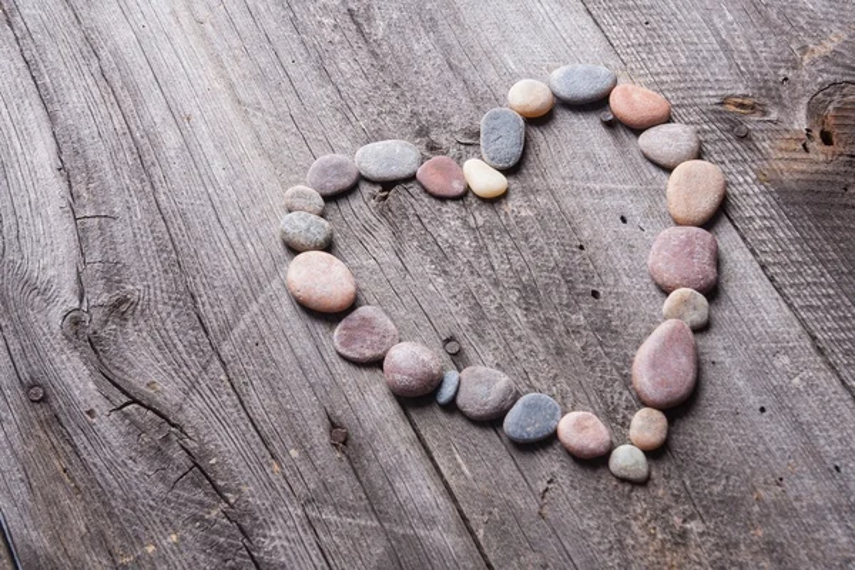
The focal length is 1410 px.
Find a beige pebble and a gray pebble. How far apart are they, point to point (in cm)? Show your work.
Beige pebble: pixel (696, 191), depth: about 76.8 cm
Gray pebble: pixel (388, 160), depth: about 78.2 cm
Offset in the image plane: about 16.9 cm
Depth offset = 78.2 - 76.8 = 1.4 cm
Distance = sqrt(offset in the image plane^2 + depth offset^2) = sqrt(16.9^2 + 1.4^2) = 17.0 cm
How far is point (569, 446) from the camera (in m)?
0.727
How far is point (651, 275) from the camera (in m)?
0.760
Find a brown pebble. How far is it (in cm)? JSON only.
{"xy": [321, 282], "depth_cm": 75.0}
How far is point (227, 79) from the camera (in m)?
0.814
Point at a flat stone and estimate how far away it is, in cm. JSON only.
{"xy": [666, 366], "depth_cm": 73.2}
